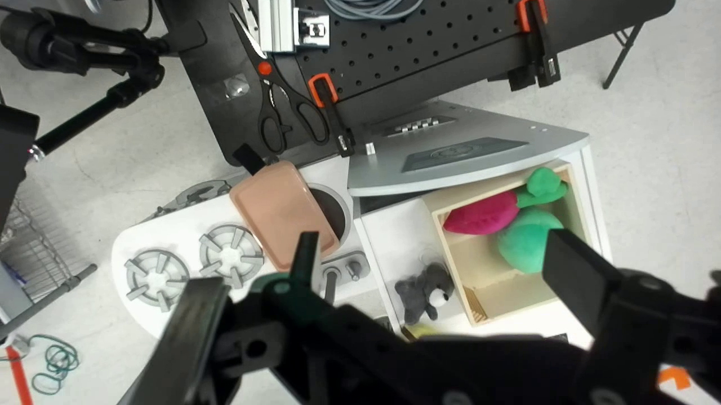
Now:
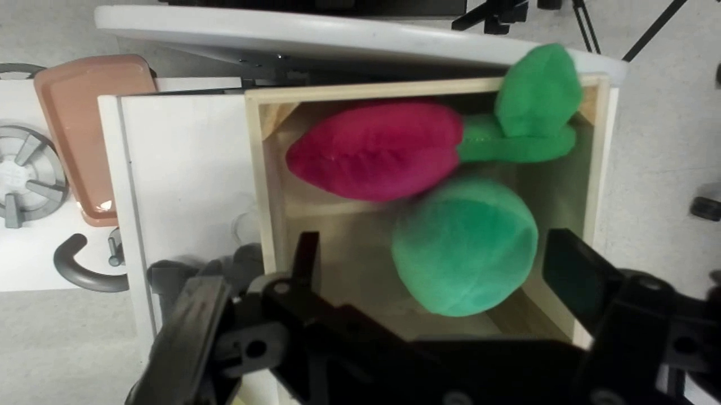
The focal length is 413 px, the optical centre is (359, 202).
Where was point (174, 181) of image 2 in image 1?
[390, 246]
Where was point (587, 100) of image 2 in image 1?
[564, 176]
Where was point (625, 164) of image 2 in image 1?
[671, 98]
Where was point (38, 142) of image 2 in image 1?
[241, 231]
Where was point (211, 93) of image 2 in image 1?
[395, 203]
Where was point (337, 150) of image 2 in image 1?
[467, 220]
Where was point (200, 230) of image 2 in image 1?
[406, 264]
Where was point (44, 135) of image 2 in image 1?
[242, 226]
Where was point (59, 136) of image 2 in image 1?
[252, 223]
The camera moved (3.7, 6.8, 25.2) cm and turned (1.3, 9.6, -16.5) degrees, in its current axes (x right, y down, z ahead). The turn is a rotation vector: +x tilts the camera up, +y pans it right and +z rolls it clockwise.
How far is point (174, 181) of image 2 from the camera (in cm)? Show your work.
In image 1: (390, 246)
Lens distortion: small
Corrected for the turn = (390, 246) rotated by (-1.3, -9.6, 16.5) degrees = (306, 253)
Parallax in x = 306 - 174 = 132 px
Pixels from centre = 306 - 359 = -53 px
Depth = (focal length * move right - pixels from centre * move ahead) / parallax = (413 * 3.7 - (-53) * 25.2) / 132 = (1528.1 - (-1335.6)) / 132 = 2863.7 / 132 = 21.7 cm
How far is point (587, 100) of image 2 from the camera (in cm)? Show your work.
In image 1: (564, 176)
Lens distortion: small
Corrected for the turn = (564, 176) rotated by (-1.3, -9.6, 16.5) degrees = (482, 233)
Parallax in y = 233 - 100 = 133 px
Pixels from centre = 233 - 202 = 31 px
Depth = (focal length * move down - pixels from centre * move ahead) / parallax = (413 * 6.8 - 31 * 25.2) / 133 = (2808.4 - 781.2) / 133 = 2027.2 / 133 = 15.2 cm
